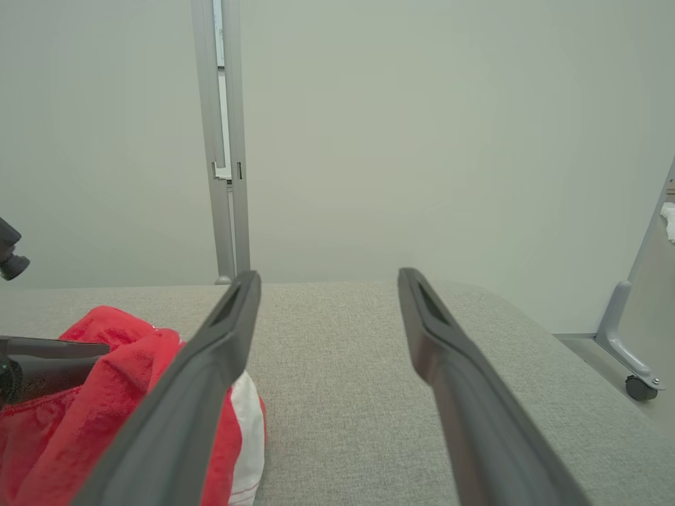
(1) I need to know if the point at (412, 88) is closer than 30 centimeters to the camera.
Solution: no
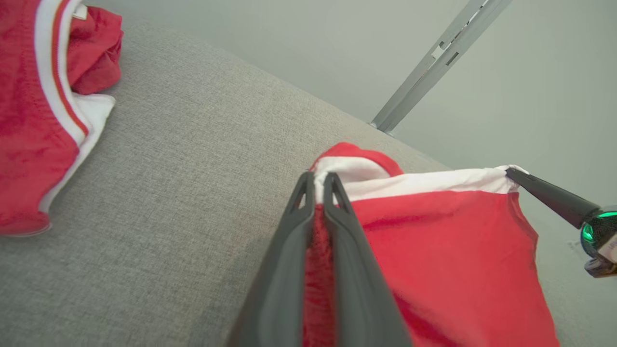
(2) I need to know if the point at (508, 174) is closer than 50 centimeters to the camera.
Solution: yes
